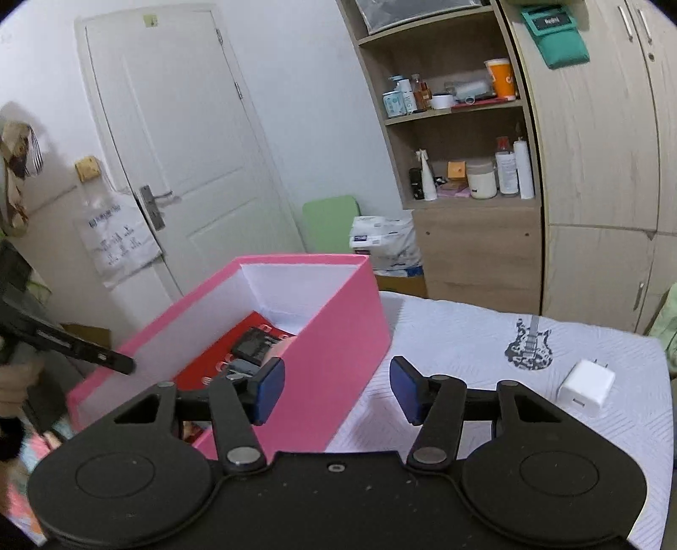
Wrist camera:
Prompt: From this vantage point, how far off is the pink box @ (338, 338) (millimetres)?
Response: 258

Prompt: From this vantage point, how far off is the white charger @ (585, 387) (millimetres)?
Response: 187

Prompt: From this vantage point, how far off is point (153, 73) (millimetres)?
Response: 1008

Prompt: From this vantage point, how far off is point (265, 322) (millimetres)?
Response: 416

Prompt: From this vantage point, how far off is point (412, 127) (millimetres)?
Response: 1079

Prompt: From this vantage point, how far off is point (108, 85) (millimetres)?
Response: 852

